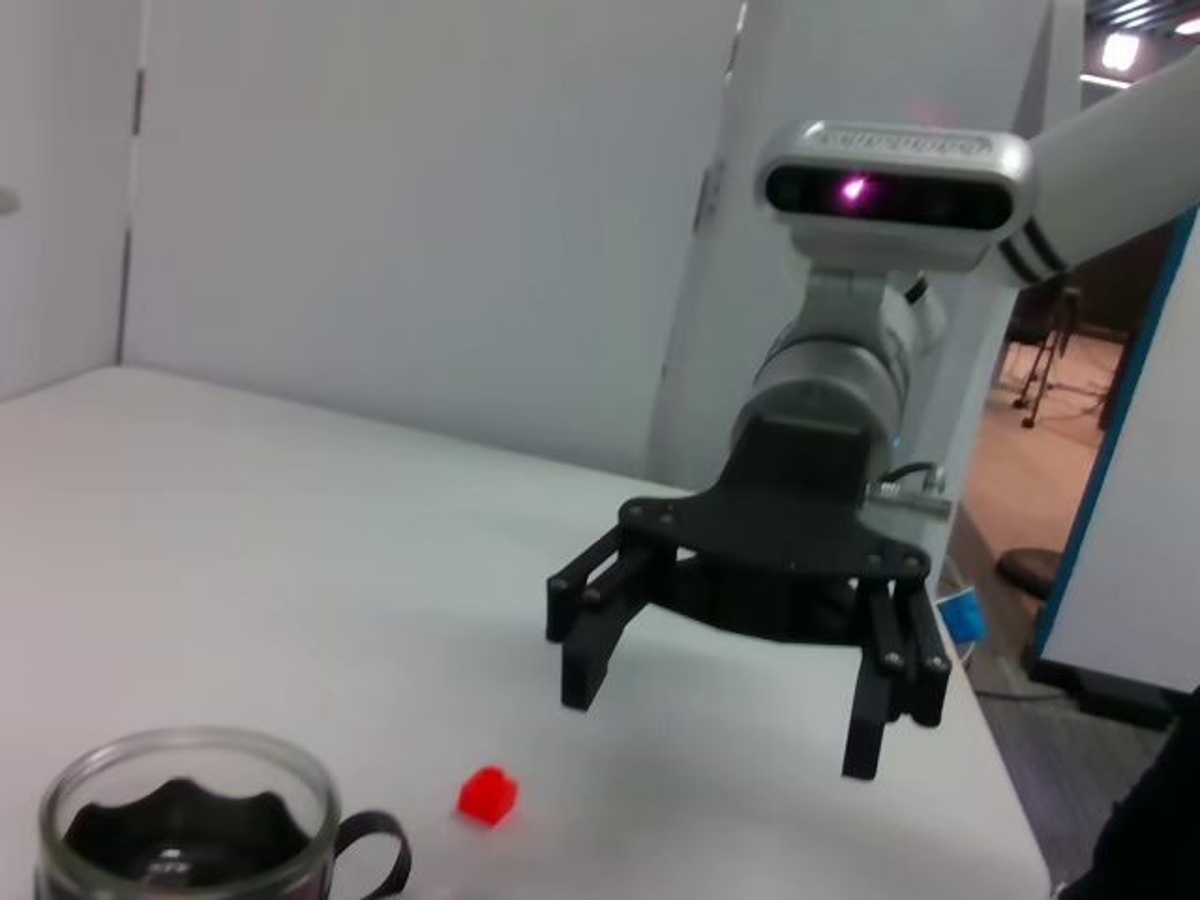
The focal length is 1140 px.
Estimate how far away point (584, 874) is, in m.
0.39
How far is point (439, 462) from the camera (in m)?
0.78
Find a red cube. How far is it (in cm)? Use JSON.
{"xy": [486, 792], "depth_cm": 40.5}
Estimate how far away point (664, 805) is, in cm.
43.6
